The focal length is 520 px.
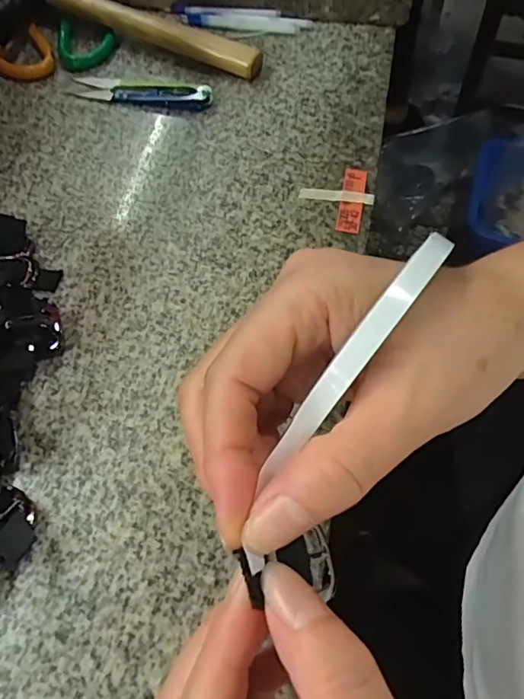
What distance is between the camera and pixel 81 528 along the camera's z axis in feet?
0.81

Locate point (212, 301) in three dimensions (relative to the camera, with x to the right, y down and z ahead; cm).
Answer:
(-3.0, -2.9, 31.1)

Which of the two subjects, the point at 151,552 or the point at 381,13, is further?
the point at 381,13

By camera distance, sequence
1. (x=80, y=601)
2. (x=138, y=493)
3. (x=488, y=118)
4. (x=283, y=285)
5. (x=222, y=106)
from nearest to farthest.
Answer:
(x=283, y=285) → (x=80, y=601) → (x=138, y=493) → (x=222, y=106) → (x=488, y=118)

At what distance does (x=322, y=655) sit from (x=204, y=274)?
0.23 m

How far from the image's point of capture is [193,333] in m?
0.30

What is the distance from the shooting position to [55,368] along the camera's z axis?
29.1 centimetres

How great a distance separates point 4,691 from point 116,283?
21.2 cm

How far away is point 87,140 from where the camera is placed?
1.274 ft

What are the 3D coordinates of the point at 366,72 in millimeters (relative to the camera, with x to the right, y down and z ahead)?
(85, -225, 419)

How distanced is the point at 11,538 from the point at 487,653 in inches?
9.91

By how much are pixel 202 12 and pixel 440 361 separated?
448mm

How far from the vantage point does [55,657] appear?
0.22 metres

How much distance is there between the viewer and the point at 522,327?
167mm

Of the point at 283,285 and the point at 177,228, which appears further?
the point at 177,228

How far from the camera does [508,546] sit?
0.30 metres

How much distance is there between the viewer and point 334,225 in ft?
1.11

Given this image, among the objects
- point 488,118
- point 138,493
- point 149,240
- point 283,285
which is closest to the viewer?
point 283,285

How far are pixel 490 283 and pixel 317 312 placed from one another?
64 millimetres

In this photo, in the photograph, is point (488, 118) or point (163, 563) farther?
point (488, 118)

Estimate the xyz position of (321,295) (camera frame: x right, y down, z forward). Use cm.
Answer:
(1.8, -1.6, 15.2)

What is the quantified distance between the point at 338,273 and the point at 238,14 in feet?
1.33

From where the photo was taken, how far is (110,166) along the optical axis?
374 millimetres
